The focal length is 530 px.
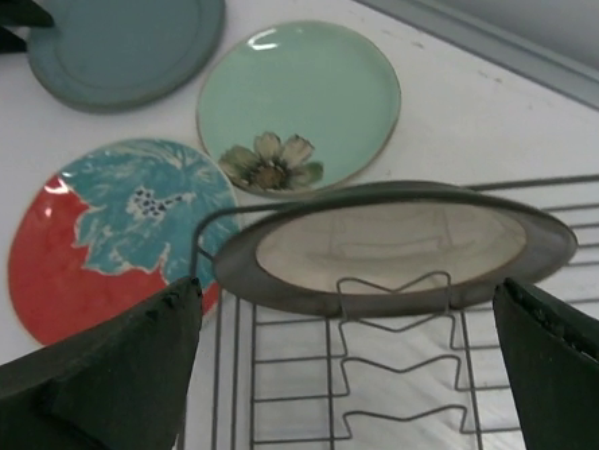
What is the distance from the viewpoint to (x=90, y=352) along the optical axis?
3.79 inches

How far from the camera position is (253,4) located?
1.938ft

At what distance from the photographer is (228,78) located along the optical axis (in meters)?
0.541

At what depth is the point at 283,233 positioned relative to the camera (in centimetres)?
29.9

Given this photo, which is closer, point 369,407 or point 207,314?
point 369,407

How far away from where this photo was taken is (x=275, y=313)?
0.453 meters

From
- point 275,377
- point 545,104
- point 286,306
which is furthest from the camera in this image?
point 545,104

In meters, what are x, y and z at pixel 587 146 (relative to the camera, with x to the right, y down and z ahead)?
(0.267, -0.073, 0.462)

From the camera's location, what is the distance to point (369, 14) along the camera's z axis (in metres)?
0.560

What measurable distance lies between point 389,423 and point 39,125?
458 mm

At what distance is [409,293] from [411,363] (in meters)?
0.062

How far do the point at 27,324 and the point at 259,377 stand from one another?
0.202 m

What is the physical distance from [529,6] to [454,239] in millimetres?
324

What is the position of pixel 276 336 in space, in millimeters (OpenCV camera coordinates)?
(-18, 92, 446)

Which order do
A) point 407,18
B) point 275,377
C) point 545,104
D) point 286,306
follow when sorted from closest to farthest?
point 286,306
point 275,377
point 545,104
point 407,18

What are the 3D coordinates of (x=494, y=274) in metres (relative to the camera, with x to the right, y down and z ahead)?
(0.138, 0.035, 0.362)

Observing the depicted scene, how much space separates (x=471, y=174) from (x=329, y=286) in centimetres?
18.2

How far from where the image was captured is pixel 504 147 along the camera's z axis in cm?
47.6

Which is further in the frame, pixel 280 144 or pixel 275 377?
pixel 280 144

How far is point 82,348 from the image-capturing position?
0.326 feet

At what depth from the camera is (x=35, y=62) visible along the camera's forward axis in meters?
0.590

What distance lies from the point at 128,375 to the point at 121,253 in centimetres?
41.1
